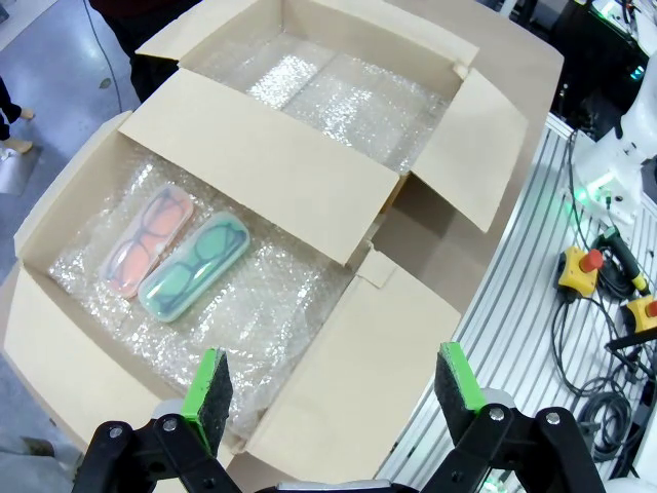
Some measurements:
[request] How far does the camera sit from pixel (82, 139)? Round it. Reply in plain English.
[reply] That's 148 cm.
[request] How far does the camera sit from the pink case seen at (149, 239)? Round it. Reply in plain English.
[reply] That's 46 cm.
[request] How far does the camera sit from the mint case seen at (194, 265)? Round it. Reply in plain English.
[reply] That's 43 cm.
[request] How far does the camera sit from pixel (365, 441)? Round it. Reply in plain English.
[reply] That's 33 cm.
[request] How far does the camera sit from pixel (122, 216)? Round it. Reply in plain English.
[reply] That's 47 cm.
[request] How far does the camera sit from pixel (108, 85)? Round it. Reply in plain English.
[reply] That's 163 cm.
